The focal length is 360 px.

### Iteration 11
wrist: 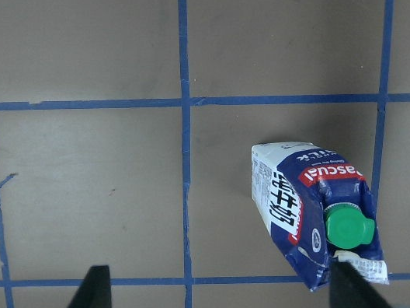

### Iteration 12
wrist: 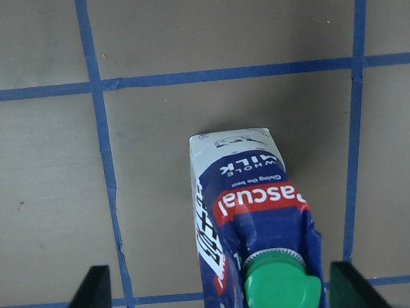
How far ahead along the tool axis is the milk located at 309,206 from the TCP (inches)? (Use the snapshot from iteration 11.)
Approx. 4.8 inches.

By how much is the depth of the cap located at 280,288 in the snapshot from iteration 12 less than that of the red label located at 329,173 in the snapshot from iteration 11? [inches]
4.7 inches.

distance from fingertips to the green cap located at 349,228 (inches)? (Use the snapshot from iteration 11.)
Approx. 5.8 inches.

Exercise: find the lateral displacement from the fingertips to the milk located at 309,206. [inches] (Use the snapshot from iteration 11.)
3.2 inches to the right.

